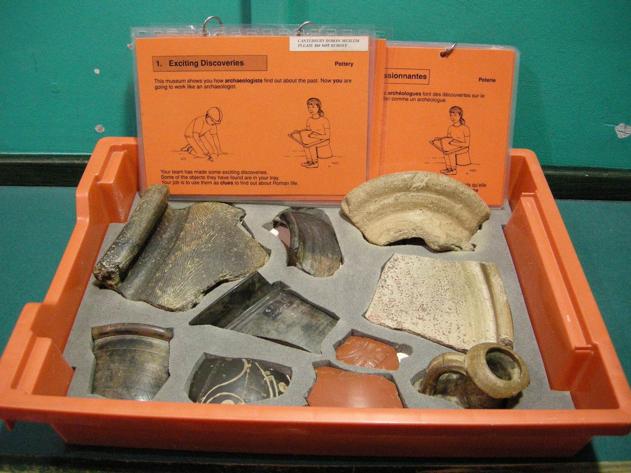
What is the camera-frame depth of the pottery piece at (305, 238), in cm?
60.3
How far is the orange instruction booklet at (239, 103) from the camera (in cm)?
61.3
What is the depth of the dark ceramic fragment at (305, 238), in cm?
60.3
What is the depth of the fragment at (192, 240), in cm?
58.2
